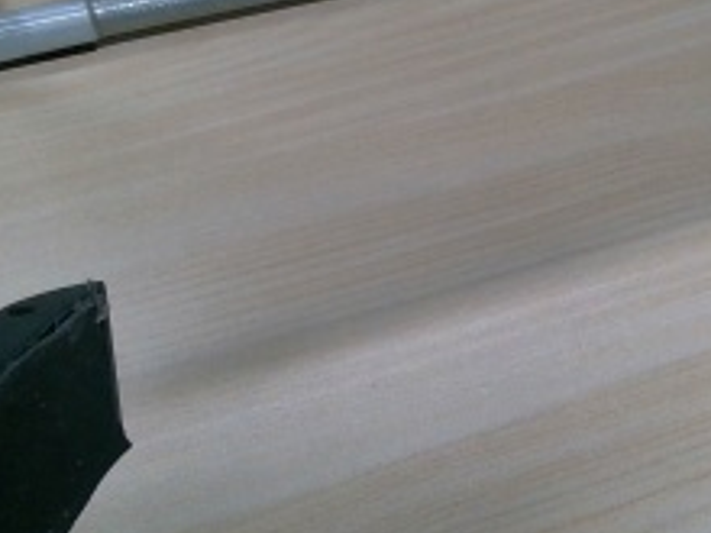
point-to-point distance the surface at (699,428)–the surface at (580,289): 3.9cm
which farther the surface at (557,531) or the surface at (667,1): The surface at (667,1)
the surface at (476,27) or the surface at (612,285) farther away: The surface at (476,27)
the surface at (699,428) z distance from camera: 14.2cm
3D dist the surface at (667,1) to the surface at (557,531): 16.4cm
range to the surface at (628,360): 15.0cm
the surface at (580,289) depth estimate: 15.9cm
